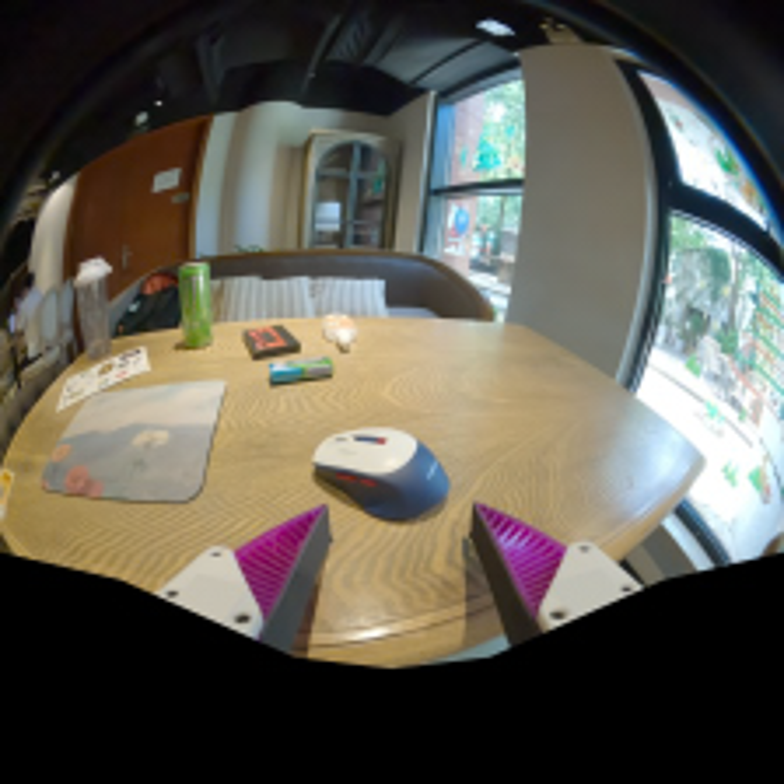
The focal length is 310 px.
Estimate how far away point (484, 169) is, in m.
1.566
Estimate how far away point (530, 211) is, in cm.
113.6
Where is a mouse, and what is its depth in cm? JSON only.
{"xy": [386, 470], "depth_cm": 20.6}
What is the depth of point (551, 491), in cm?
24.1
